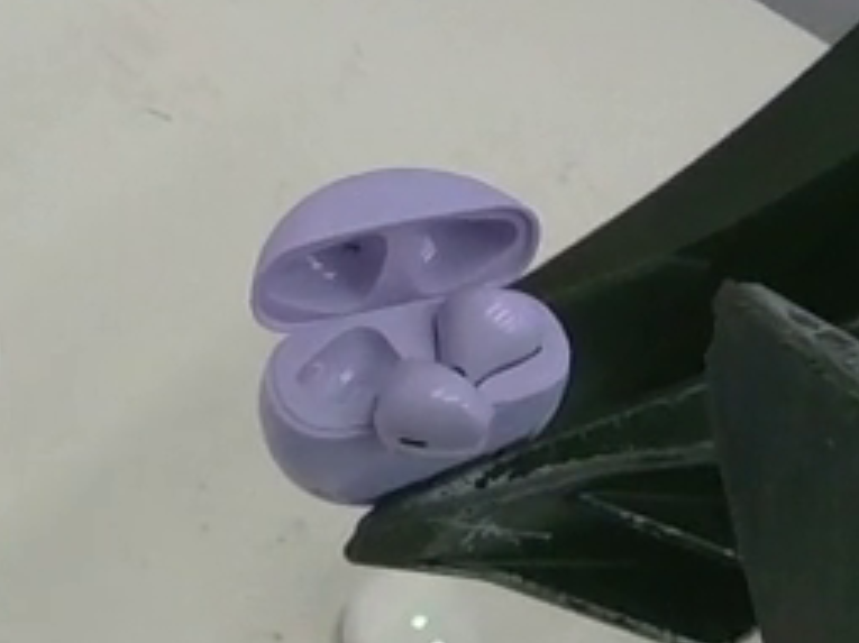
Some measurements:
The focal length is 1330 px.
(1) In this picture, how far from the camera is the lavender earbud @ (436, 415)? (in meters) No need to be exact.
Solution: around 0.19 meters
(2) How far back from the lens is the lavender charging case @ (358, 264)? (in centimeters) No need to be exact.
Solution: around 20 centimeters
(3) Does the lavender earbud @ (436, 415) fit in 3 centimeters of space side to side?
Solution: yes
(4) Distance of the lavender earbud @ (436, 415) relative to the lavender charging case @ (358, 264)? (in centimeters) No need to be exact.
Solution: around 3 centimeters
